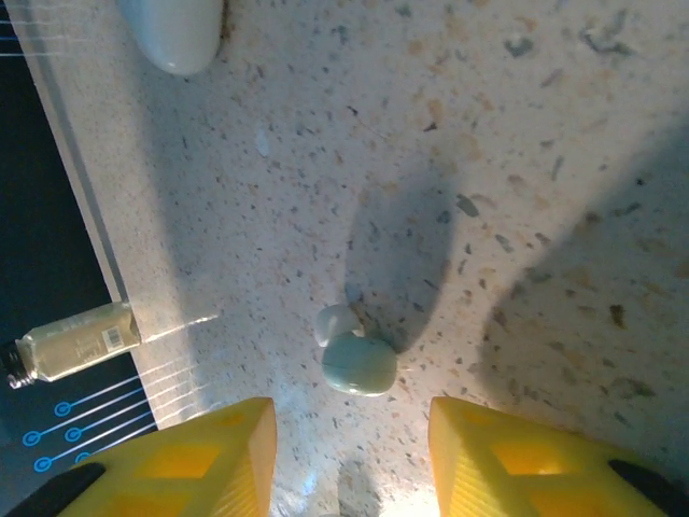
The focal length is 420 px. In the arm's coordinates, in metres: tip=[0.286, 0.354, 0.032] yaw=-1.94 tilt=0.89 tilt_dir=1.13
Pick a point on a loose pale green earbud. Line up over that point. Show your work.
Loose pale green earbud: at (356, 361)
Going straight down, the gripper lands at: (388, 397)
Error right in the image ≈ -0.006 m
Error up in the image ≈ 0.008 m
Image right, in the arm's axes = (cos(yaw), sin(yaw)) = (cos(-1.94), sin(-1.94)) = (-0.361, -0.933)
Image up, in the arm's axes = (-sin(yaw), cos(yaw)) = (0.933, -0.361)
Move = error right × image right + error up × image up = -0.006 × (-0.361, -0.933) + 0.008 × (0.933, -0.361) = (0.010, 0.003) m
Target = tip + move = (0.286, 0.354) + (0.010, 0.003) = (0.296, 0.357) m
Distance to move = √(0.010² + 0.003²) = 0.010 m
Already lined up (within 0.02 m)? 0.010 < 0.02, so yes
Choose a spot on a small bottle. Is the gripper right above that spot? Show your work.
Small bottle: at (71, 343)
Going straight down, the gripper lands at: (388, 397)
Error right in the image ≈ -0.348 m
Error up in the image ≈ -0.141 m (measured in the arm's xy plane; from this camera angle, the point appears above the landing spot)
Image right, in the arm's axes = (cos(yaw), sin(yaw)) = (cos(-1.94), sin(-1.94)) = (-0.361, -0.933)
Image up, in the arm's axes = (-sin(yaw), cos(yaw)) = (0.933, -0.361)
Move = error right × image right + error up × image up = -0.348 × (-0.361, -0.933) + (-0.141) × (0.933, -0.361) = (-0.006, 0.376) m
Target = tip + move = (0.286, 0.354) + (-0.006, 0.376) = (0.280, 0.730) m
Distance to move = √((-0.006)² + 0.376²) = 0.376 m
Lined up (within 0.02 m)? 0.376 ≥ 0.02, so no
